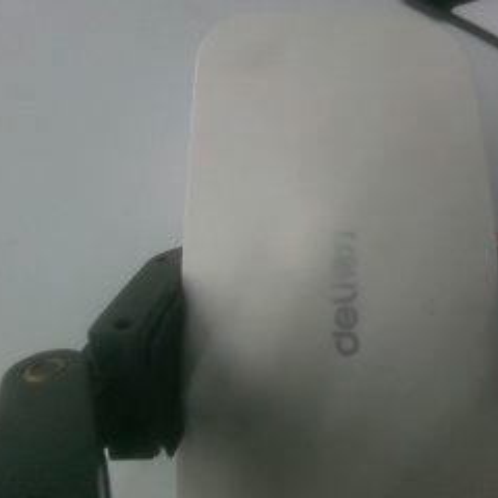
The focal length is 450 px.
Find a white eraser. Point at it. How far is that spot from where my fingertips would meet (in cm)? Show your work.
Where the fingertips would meet: at (331, 279), depth ≈ 11.4 cm
White eraser: at (345, 364), depth ≈ 8.0 cm
Forward = object depth − fingertip depth = 8.0 − 11.4 = -3.4 cm
Right of the fingertips ≈ 0.0 cm
Down from the fingertips ≈ 1.3 cm
Straight-line distance = √(forward² + right² + down²) = √((-3.4)² + 0.0² + 1.3²) = 3.6 cm
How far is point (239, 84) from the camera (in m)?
0.091
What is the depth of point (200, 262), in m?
0.084
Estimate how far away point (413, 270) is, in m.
0.084
